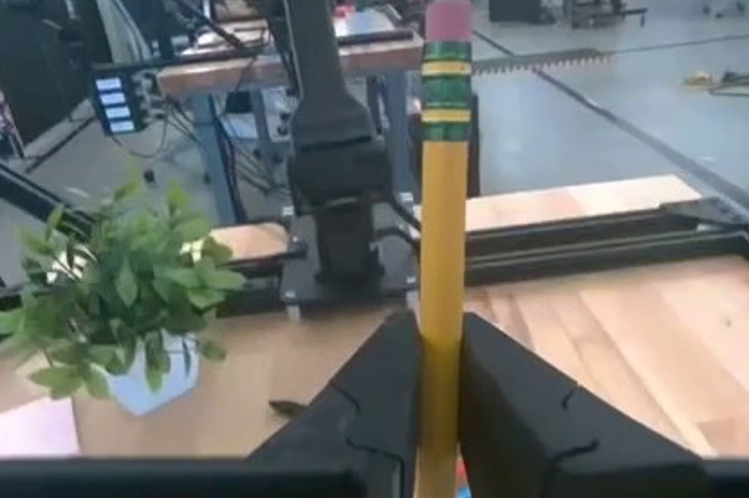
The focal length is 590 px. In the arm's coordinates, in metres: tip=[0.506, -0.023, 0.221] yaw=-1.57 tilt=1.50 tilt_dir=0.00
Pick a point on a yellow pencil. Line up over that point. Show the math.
Yellow pencil: pixel (437, 197)
Where the gripper would land: (439, 349)
Error right in the image ≈ 0.002 m
Error up in the image ≈ 0.001 m
Image right, in the arm's axes = (cos(yaw), sin(yaw)) = (cos(-1.57), sin(-1.57)) = (0.001, -1.000)
Image up, in the arm's axes = (-sin(yaw), cos(yaw)) = (1.000, 0.001)
Move = error right × image right + error up × image up = 0.002 × (0.001, -1.000) + 0.001 × (1.000, 0.001) = (0.001, -0.002) m
New position = tip + move = (0.506, -0.023) + (0.001, -0.002) = (0.507, -0.025) m
Length of the move = √(0.001² + (-0.002)²) = 0.002 m
Lined up before moving (within 0.02 m)? 0.002 < 0.02, so yes
